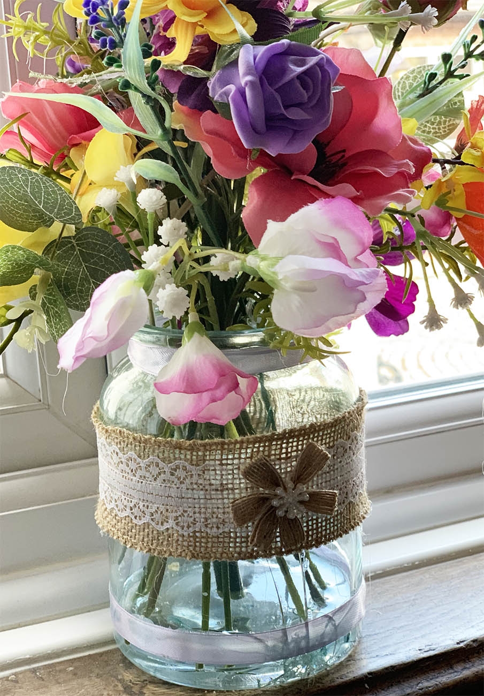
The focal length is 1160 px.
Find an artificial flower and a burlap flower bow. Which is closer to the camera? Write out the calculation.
Artificial flower: at (319, 268), depth ≈ 40.0 cm
Burlap flower bow: at (283, 499), depth ≈ 49.6 cm
Comparison: 40.0 < 49.6
Closer: artificial flower
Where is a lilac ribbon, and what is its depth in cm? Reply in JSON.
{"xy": [238, 642], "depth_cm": 51.2}
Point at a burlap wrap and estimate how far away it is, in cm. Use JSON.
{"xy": [209, 484], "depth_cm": 49.5}
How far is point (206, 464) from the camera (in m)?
0.49
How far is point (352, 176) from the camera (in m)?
0.45
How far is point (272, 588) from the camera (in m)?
0.53
